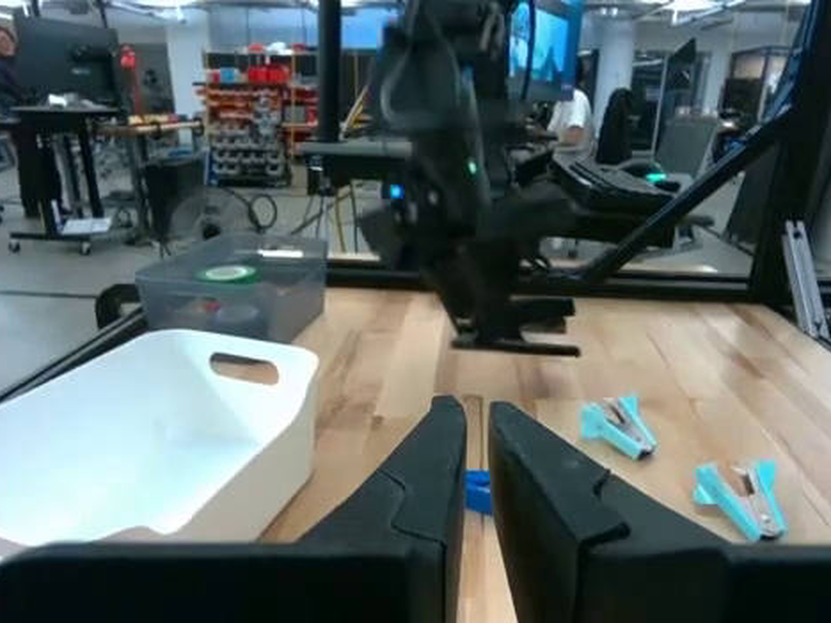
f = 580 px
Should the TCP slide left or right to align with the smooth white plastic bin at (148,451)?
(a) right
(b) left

b

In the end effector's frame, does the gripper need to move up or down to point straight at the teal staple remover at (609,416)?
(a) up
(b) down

b

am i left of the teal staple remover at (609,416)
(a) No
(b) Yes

b

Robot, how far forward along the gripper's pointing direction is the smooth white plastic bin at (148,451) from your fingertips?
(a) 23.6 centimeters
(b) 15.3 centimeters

a

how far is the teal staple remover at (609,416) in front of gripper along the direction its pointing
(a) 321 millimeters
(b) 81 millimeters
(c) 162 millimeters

a

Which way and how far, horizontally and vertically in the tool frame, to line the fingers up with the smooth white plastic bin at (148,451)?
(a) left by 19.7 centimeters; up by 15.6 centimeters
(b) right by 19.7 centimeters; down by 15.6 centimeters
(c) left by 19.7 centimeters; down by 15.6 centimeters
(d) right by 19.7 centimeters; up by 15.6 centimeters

c

